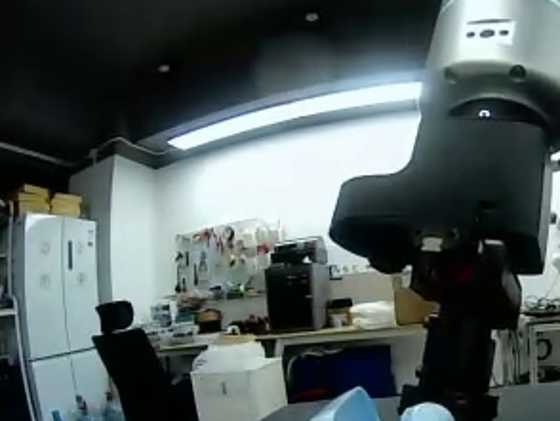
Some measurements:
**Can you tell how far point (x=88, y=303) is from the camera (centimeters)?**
It's about 325.2 cm away.

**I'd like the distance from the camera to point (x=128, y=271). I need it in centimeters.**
Somewhere near 363.7 cm.

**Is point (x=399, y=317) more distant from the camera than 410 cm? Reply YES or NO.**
NO.

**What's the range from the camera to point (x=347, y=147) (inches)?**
It's roughly 134.0 in from the lens.

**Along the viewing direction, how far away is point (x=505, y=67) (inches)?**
6.6 in or so.

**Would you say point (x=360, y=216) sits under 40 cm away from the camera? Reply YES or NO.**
YES.

